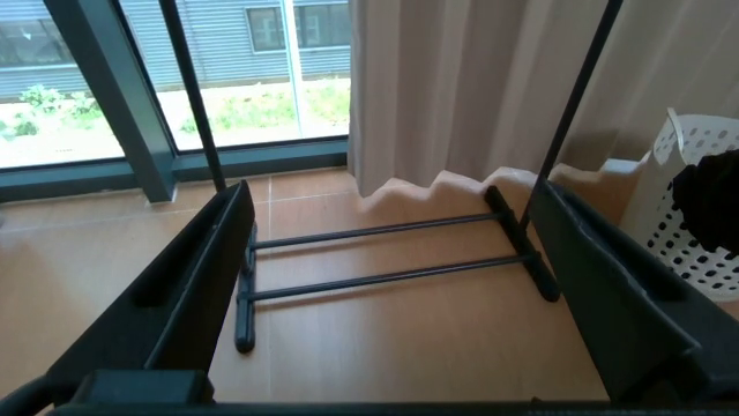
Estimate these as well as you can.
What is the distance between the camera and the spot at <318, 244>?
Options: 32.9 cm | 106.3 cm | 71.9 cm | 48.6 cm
106.3 cm
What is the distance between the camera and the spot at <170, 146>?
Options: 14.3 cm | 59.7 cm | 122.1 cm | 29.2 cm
122.1 cm
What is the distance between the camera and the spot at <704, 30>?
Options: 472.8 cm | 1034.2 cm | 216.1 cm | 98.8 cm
98.8 cm
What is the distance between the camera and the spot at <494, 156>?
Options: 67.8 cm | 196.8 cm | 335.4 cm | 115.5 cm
115.5 cm
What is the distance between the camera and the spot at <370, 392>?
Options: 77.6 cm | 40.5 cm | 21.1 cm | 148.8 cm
77.6 cm
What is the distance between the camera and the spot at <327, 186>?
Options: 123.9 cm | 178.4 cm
123.9 cm
